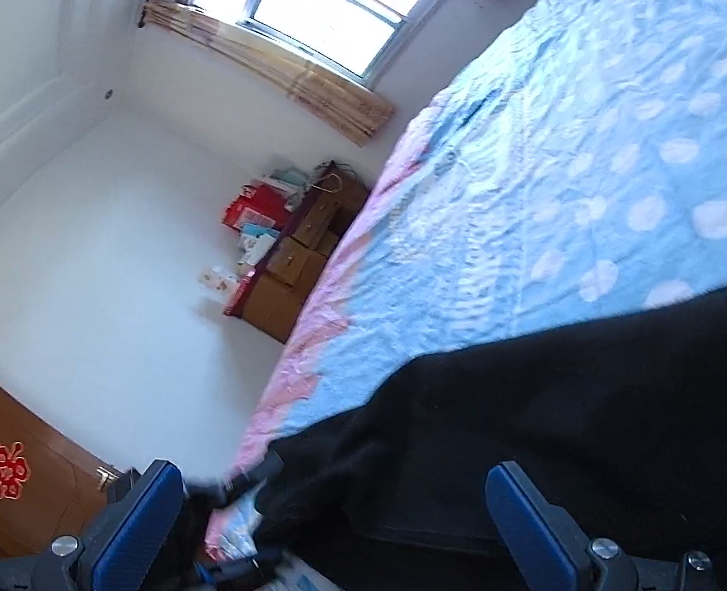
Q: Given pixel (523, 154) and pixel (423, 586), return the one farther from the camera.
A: pixel (523, 154)
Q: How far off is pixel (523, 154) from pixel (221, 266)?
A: 2.29 metres
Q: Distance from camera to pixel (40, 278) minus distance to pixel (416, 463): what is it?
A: 1.53 metres
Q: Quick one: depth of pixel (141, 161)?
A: 2.43 metres
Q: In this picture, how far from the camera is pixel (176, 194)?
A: 2.46 metres
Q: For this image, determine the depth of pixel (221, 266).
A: 2.40 metres
